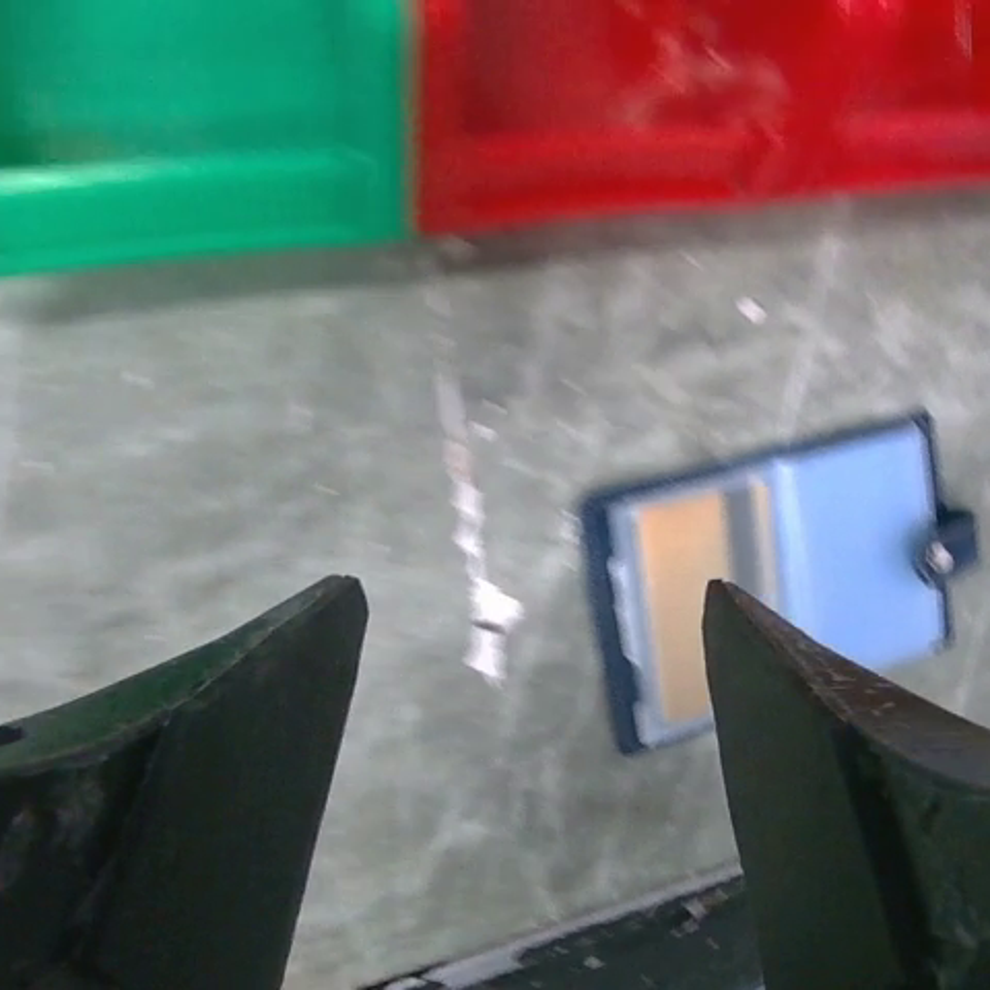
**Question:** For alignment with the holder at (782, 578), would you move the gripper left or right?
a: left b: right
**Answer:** b: right

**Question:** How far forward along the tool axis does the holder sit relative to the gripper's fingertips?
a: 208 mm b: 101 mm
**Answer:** b: 101 mm

